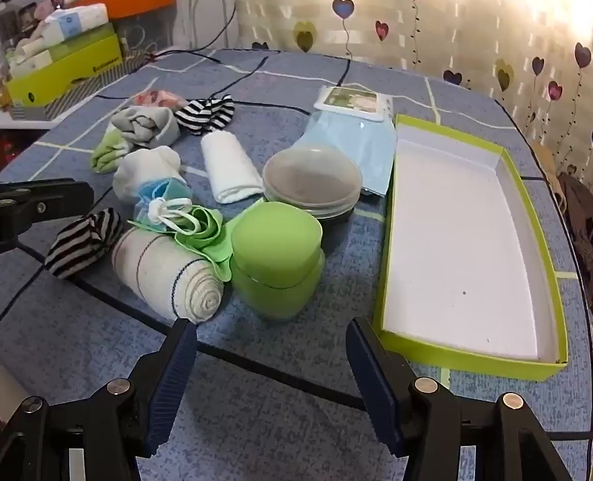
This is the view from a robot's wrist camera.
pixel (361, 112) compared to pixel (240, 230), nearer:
pixel (240, 230)
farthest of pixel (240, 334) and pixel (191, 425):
pixel (240, 334)
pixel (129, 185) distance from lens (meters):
0.225
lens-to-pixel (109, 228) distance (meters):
0.225
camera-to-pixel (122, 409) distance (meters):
0.063
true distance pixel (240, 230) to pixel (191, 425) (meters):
0.119
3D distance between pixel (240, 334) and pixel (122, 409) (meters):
0.133
